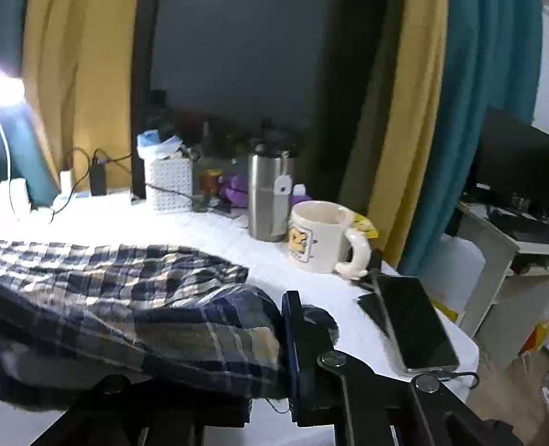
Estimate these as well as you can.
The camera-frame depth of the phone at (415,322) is 32.2 cm.
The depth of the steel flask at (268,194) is 48.6 cm.
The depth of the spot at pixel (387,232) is 74.6 cm.
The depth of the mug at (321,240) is 42.7 cm.
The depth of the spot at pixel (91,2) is 40.8 cm.
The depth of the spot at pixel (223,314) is 9.2 cm.
